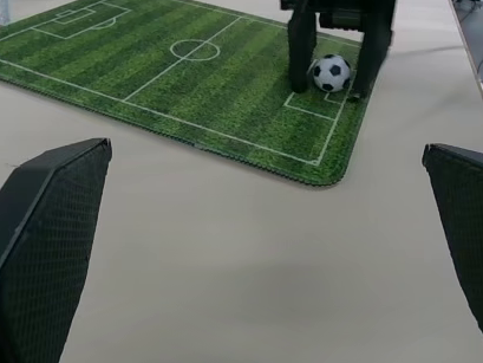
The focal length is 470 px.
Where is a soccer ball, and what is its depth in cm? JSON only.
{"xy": [331, 72], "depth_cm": 28.5}
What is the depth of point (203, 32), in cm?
34.3
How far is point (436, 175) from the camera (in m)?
0.10
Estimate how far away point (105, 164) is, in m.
0.10
